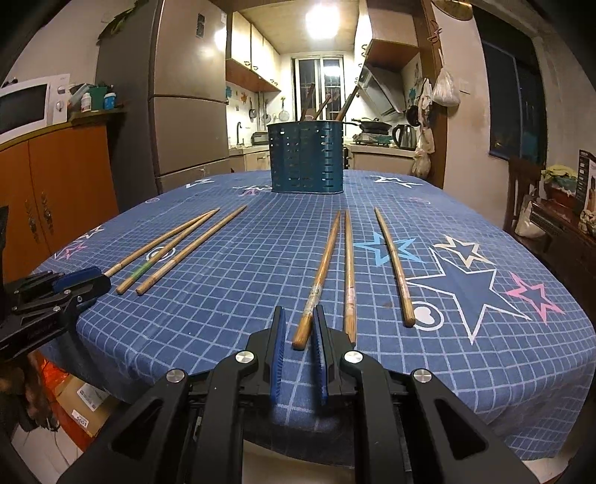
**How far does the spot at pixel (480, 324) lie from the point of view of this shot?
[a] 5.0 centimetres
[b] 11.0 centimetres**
[b] 11.0 centimetres

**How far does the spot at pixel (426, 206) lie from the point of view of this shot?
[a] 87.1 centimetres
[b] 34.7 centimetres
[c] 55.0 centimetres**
[b] 34.7 centimetres

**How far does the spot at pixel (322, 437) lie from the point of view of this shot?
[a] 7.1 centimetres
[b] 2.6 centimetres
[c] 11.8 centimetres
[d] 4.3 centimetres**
[a] 7.1 centimetres

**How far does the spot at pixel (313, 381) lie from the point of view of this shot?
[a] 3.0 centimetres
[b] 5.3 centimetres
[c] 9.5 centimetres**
[c] 9.5 centimetres

